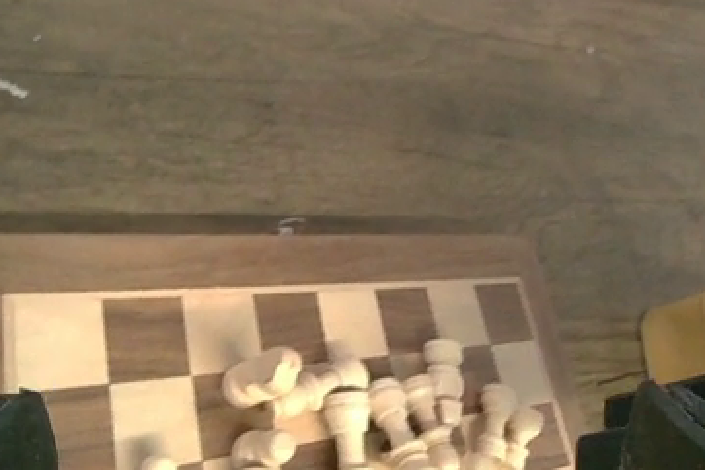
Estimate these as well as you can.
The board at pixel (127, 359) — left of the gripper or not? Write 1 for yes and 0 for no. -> 1
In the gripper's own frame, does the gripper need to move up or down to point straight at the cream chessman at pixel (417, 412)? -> down
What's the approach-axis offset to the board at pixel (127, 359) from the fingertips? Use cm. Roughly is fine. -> 14
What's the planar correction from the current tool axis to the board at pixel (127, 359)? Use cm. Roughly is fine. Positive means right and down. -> -7, 11
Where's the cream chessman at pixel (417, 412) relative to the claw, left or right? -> right
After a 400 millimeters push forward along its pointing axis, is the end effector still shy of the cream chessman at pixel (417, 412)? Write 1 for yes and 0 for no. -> 0
